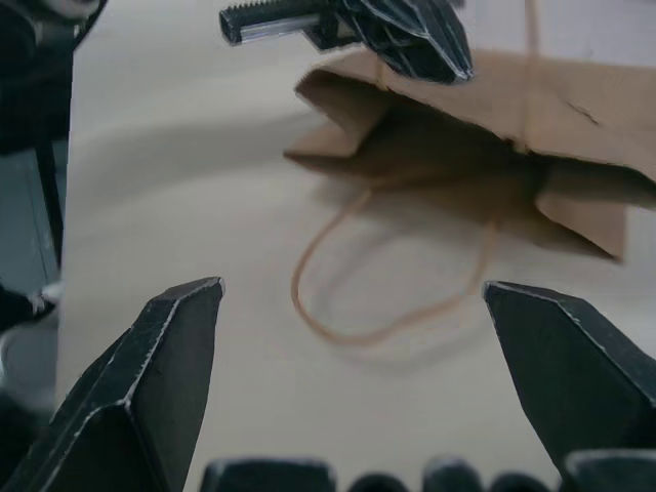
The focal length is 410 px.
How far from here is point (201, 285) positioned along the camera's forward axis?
93mm

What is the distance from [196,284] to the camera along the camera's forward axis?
3.80 inches

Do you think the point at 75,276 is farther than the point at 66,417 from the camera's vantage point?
Yes

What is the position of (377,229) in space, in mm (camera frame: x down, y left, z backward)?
(-10, -34, -254)

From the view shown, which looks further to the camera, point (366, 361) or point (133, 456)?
point (366, 361)

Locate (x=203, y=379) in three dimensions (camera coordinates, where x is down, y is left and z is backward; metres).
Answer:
(0.028, 0.025, -0.084)

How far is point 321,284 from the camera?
235mm

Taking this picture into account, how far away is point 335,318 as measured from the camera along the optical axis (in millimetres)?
221

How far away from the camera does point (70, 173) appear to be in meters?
0.312

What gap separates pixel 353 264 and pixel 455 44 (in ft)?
0.434

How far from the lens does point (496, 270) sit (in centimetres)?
22.9

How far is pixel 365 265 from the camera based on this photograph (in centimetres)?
24.0

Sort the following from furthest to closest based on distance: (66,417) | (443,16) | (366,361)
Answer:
(366,361) → (443,16) → (66,417)

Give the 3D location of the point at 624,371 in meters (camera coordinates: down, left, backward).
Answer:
(0.019, -0.045, -0.060)

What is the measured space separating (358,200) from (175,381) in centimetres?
21.0

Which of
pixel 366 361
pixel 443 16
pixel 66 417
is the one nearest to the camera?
pixel 66 417

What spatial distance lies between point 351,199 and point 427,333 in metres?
0.102

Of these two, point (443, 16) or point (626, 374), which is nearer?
point (626, 374)

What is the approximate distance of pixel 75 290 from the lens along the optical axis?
0.247 meters

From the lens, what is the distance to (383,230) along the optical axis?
9.98 inches

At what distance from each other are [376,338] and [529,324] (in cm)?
13.3

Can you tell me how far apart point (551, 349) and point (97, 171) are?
32.9cm
